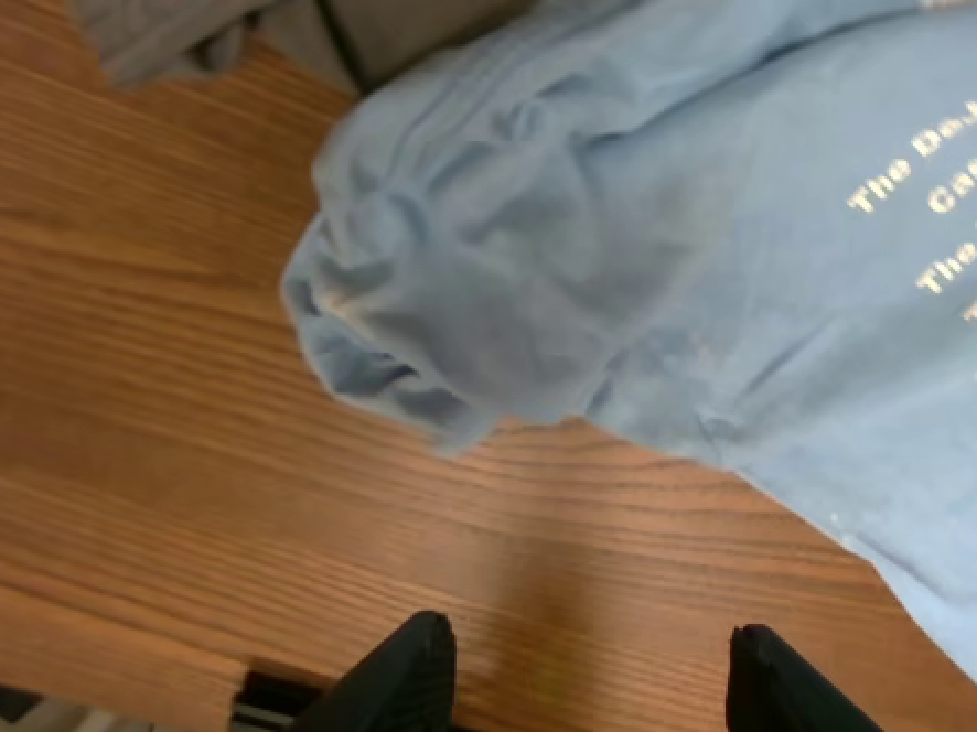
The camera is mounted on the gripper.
* **jaw tips to the grey garment near <356, 40> forward along the gripper's axis:** 12.8 cm
* **Vertical TCP aim correction toward the grey garment near <356, 40> (wrist cam):** Up
* **left or right from the fingertips to the grey garment near <356, 40>:** Left
